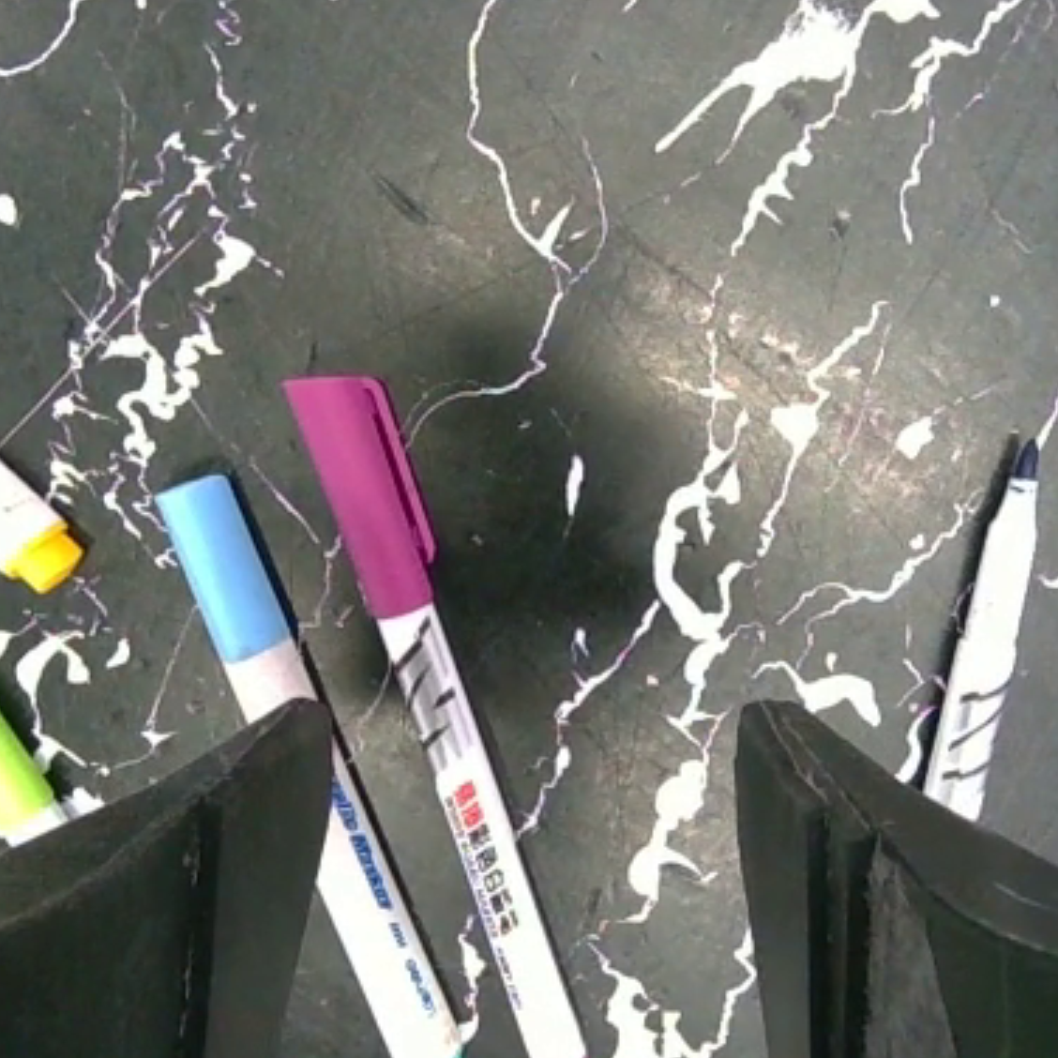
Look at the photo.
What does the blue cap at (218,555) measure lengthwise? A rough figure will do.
about 3 cm
